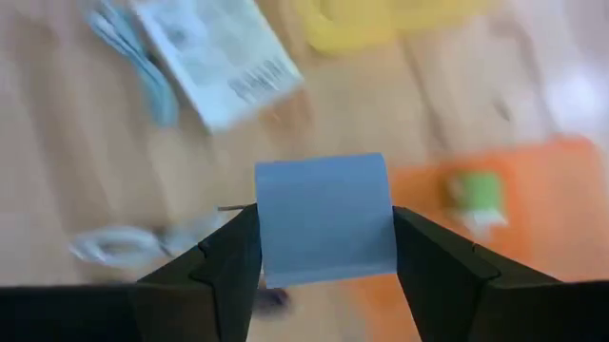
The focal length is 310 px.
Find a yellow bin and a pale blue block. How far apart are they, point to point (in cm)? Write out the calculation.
Yellow bin: pixel (347, 24), depth ≈ 26.6 cm
Pale blue block: pixel (324, 199), depth ≈ 9.8 cm
Gap in the image plane ≈ 13.9 cm
Depth gap = 26.6 - 9.8 = 16.8 cm
Straight-line distance = √(gap in the image plane² + depth gap²) = √(13.9² + 16.8²) = 21.8 cm
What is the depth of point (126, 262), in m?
0.232
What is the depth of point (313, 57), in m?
0.258
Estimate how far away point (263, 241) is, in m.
0.094
